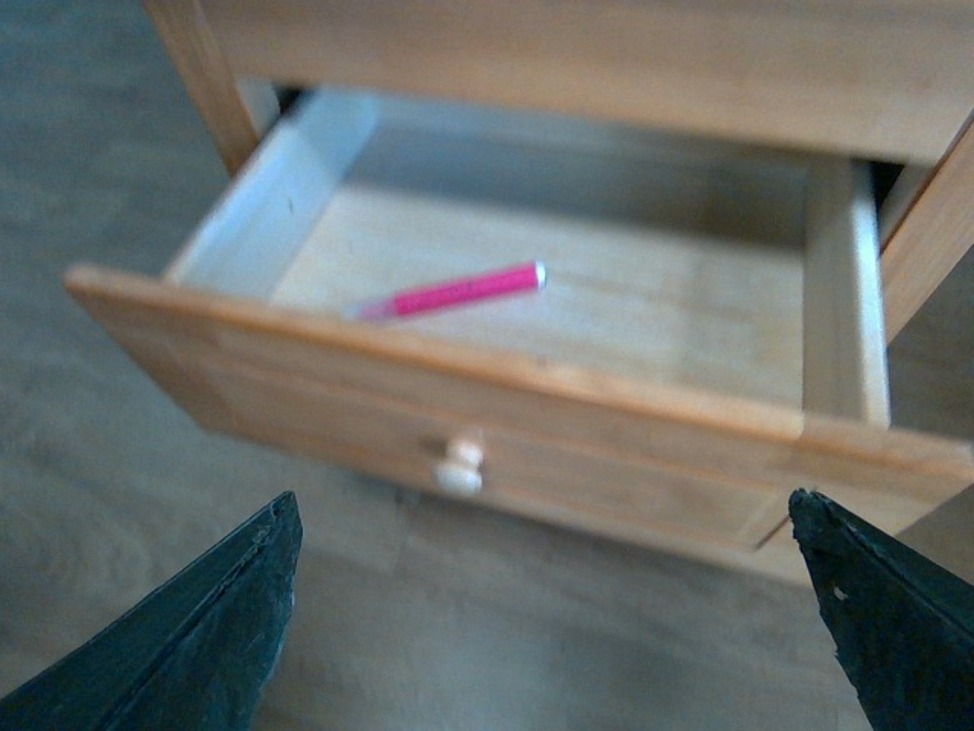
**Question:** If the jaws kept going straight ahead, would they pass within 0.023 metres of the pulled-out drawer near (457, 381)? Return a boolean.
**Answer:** false

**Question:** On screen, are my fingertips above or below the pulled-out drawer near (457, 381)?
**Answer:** below

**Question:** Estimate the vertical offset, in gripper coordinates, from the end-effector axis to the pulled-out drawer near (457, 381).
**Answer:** 0.051 metres down

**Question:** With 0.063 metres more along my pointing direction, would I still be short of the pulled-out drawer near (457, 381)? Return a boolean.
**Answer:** true

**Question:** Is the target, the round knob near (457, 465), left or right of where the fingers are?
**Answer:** left

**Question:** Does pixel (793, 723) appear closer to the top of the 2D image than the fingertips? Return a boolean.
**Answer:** false

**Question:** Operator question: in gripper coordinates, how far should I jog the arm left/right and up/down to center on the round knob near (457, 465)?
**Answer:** 0.023 metres left and 0.110 metres down

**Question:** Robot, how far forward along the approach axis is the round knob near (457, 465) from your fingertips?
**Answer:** roughly 0.149 metres

